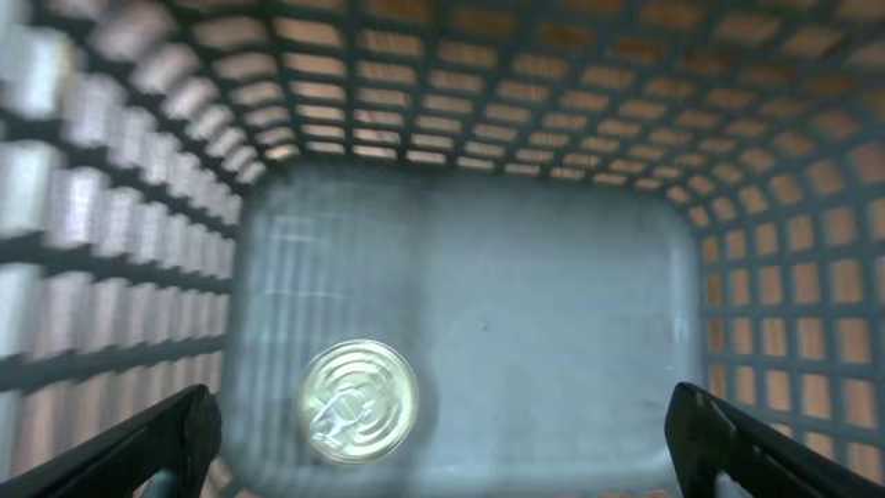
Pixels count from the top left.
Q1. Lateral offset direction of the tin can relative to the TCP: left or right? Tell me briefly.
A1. Looks like left.

